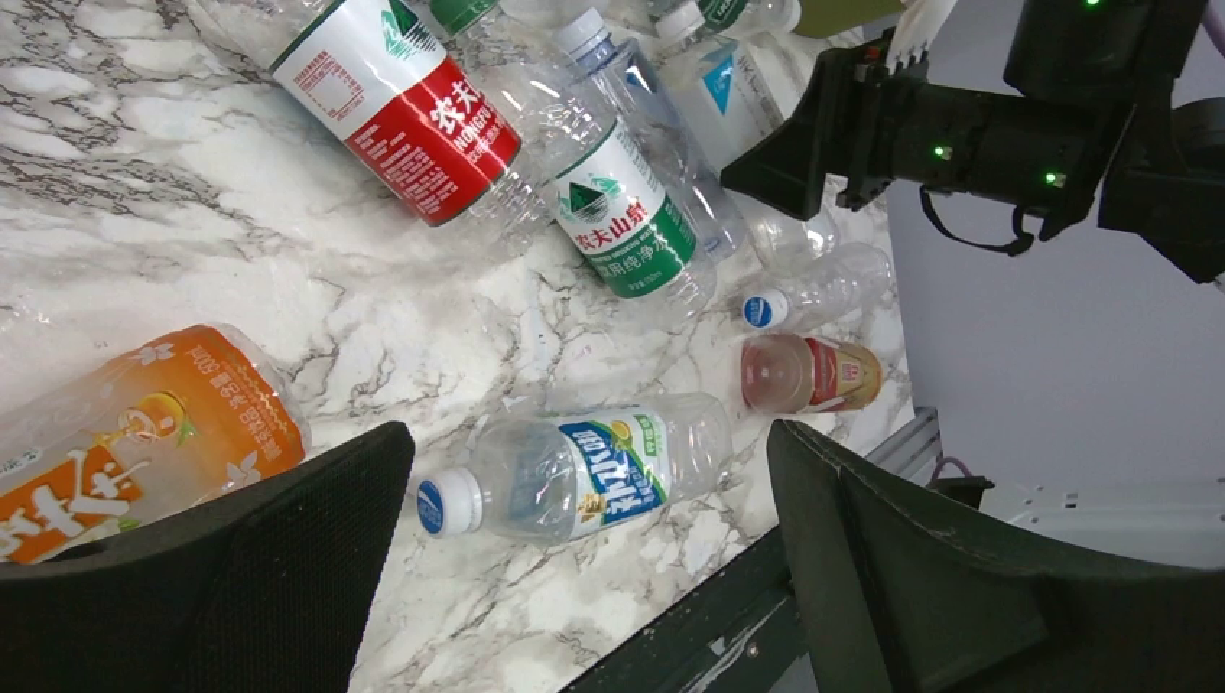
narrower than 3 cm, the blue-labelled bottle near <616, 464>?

Nope.

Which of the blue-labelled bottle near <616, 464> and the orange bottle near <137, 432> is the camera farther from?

blue-labelled bottle

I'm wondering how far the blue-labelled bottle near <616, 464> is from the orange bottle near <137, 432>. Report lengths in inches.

8.0

